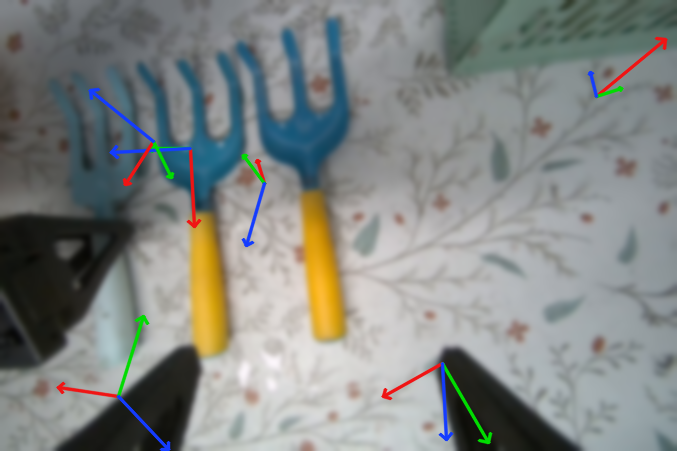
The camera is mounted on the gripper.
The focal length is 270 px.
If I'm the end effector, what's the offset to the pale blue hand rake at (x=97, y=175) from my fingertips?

Move 19.6 cm to the left, 1.1 cm up and 15.4 cm forward.

